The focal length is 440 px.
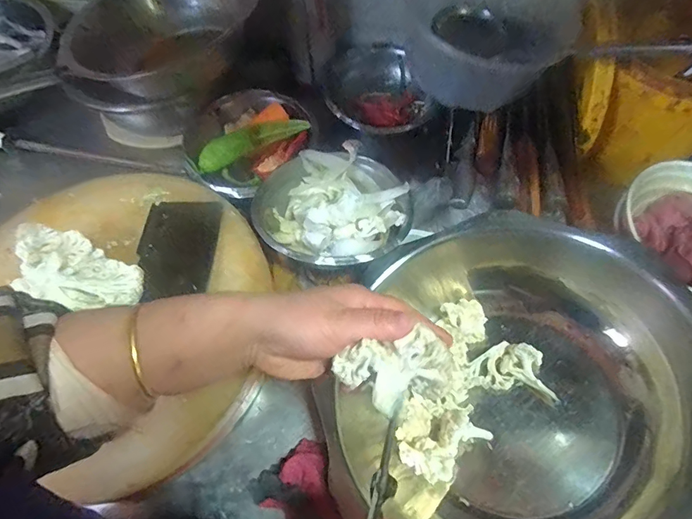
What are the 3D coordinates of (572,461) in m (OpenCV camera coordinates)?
(0.231, 0.207, 0.454)

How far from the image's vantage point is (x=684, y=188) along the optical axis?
0.56 metres

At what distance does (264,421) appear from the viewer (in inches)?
21.17

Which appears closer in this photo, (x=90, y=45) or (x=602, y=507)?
(x=602, y=507)

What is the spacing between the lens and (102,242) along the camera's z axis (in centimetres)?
58.7

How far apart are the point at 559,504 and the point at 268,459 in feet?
1.02

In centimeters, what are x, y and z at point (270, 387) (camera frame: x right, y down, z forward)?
(-9.5, 16.0, 55.3)

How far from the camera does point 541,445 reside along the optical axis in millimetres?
472

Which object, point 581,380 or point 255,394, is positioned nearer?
point 581,380

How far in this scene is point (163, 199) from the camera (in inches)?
23.93

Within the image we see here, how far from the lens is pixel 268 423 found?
53.7cm

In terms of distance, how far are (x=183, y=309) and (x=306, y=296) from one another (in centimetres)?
8.8

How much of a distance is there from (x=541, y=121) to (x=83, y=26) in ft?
2.17

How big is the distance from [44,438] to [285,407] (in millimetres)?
302

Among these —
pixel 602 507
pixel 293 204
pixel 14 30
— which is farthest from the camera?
pixel 14 30

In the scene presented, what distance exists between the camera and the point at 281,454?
52.1 centimetres

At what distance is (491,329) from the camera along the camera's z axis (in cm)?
55.3

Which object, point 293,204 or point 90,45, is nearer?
point 293,204

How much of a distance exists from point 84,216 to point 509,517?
626 mm

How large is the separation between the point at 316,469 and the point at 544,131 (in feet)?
1.67

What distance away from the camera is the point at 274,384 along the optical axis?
556 mm

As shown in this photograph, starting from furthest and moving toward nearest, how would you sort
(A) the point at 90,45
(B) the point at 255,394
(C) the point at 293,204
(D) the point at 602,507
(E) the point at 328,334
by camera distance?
1. (A) the point at 90,45
2. (C) the point at 293,204
3. (B) the point at 255,394
4. (D) the point at 602,507
5. (E) the point at 328,334

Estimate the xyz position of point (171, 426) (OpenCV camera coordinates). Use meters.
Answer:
(-0.187, 0.179, 0.474)
